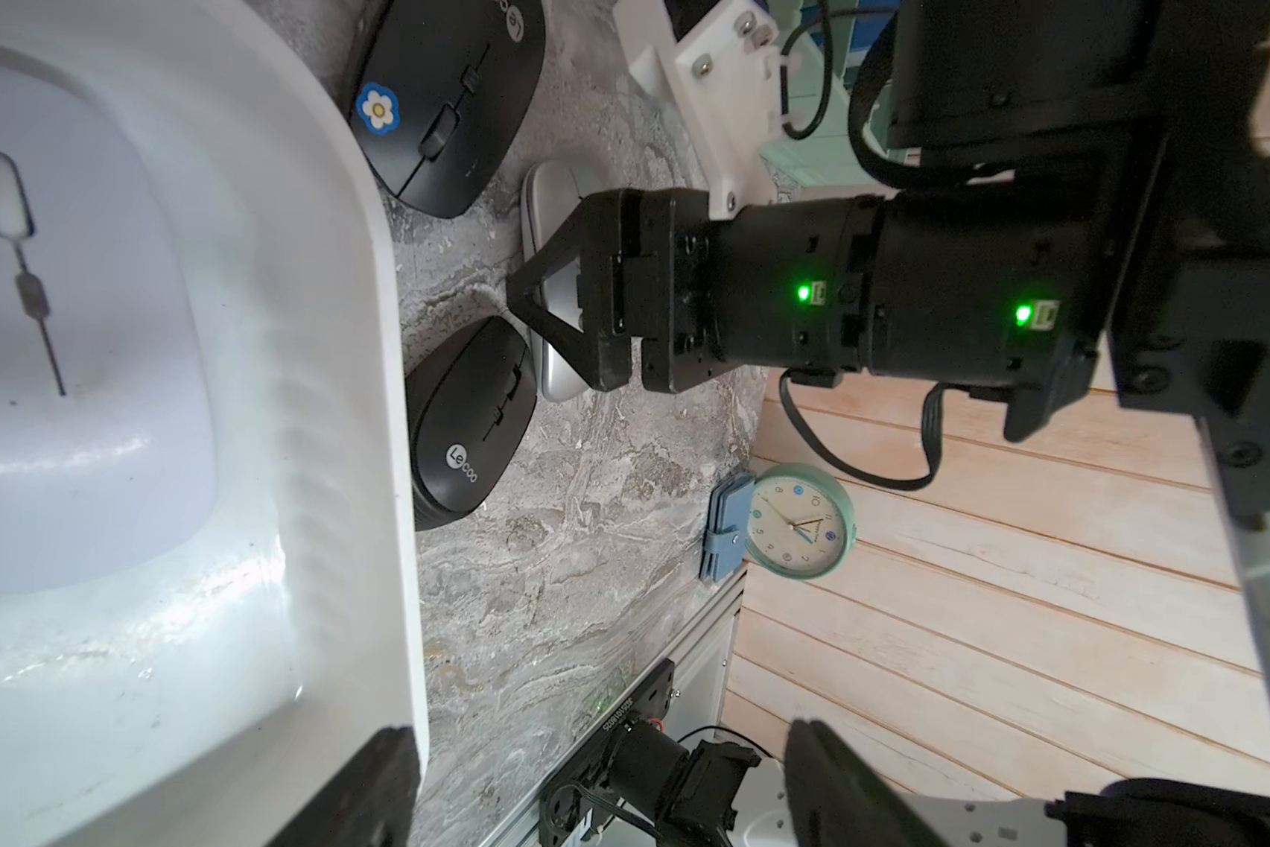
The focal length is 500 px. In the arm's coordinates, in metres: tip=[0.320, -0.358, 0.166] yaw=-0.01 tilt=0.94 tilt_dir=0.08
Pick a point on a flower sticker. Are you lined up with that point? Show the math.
Flower sticker: pixel (378, 109)
Spot straight below the gripper: (265, 512)
Error right in the picture ≈ 0.050 m
Error up in the picture ≈ 0.117 m
Picture right, in the arm's axes = (cos(yaw), sin(yaw)) = (cos(-0.01), sin(-0.01)) = (1.000, -0.010)
Picture up, in the arm's axes = (-sin(yaw), cos(yaw)) = (0.010, 1.000)
Move = error right · picture right + error up · picture up = 0.050 · (1.000, -0.010) + 0.117 · (0.010, 1.000) = (0.051, 0.117) m
Target = tip + move = (0.320, -0.358) + (0.051, 0.117) = (0.371, -0.241) m
Distance to move = √(0.051² + 0.117²) = 0.128 m
Lined up (within 0.02 m)? 0.128 ≥ 0.02, so no
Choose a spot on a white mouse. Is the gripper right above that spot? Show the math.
White mouse: pixel (52, 349)
Spot straight below the gripper: (265, 512)
Error right in the picture ≈ -0.038 m
Error up in the picture ≈ 0.063 m
Picture right, in the arm's axes = (cos(yaw), sin(yaw)) = (cos(-0.01), sin(-0.01)) = (1.000, -0.010)
Picture up, in the arm's axes = (-sin(yaw), cos(yaw)) = (0.010, 1.000)
Move = error right · picture right + error up · picture up = -0.038 · (1.000, -0.010) + 0.063 · (0.010, 1.000) = (-0.037, 0.063) m
Target = tip + move = (0.320, -0.358) + (-0.037, 0.063) = (0.283, -0.295) m
Distance to move = √((-0.037)² + 0.063²) = 0.073 m
Lined up (within 0.02 m)? 0.073 ≥ 0.02, so no
